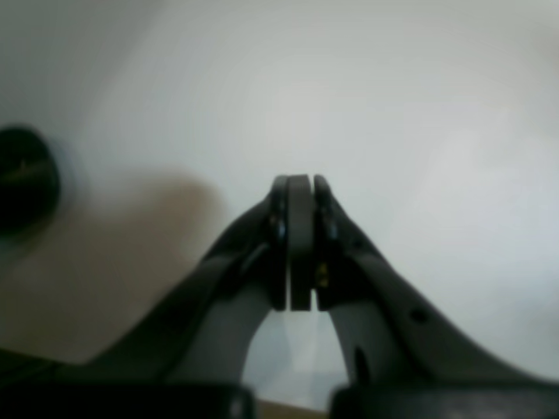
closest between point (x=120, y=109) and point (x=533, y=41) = point (x=533, y=41)
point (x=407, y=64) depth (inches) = 7
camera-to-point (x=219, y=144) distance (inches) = 8
